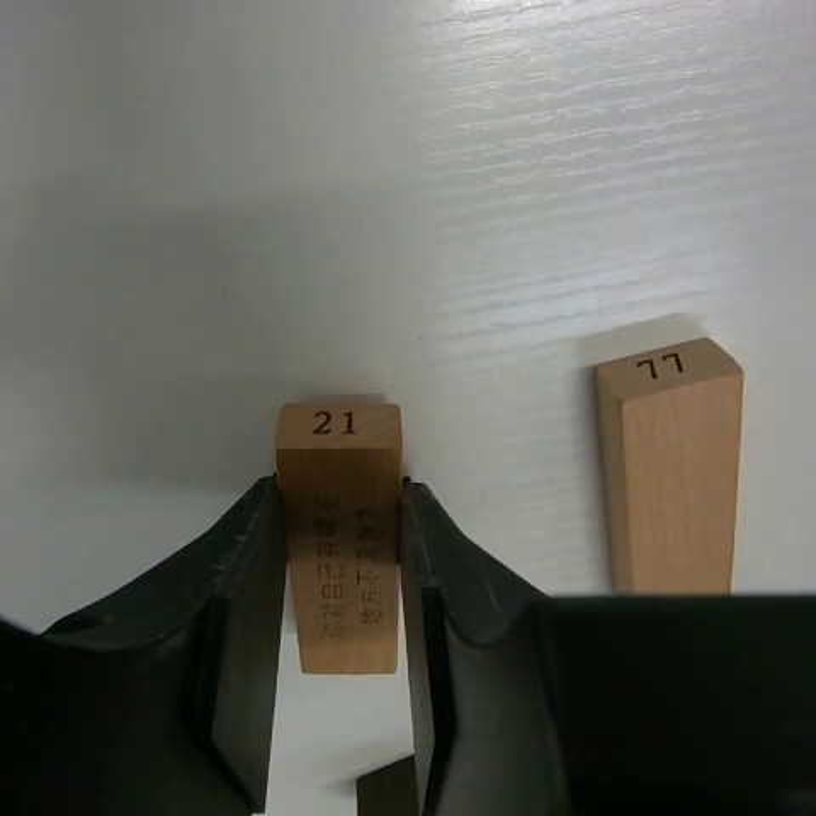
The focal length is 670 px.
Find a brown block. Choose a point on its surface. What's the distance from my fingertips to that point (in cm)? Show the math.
Where the fingertips would meet: at (343, 491), depth ≈ 14.9 cm
Brown block: at (667, 400), depth ≈ 13.0 cm
Ahead = object depth - fingertip depth = 13.0 - 14.9 = -1.9 cm
Right of the fingertips ≈ 6.4 cm
Down from the fingertips ≈ -2.0 cm
Straight-line distance = sqrt(ahead^2 + right^2 + down^2) = sqrt((-1.9)^2 + 6.4^2 + (-2.0)^2) = 7.0 cm
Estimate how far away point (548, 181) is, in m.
0.12
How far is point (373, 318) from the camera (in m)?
0.13
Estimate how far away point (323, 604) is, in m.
0.14
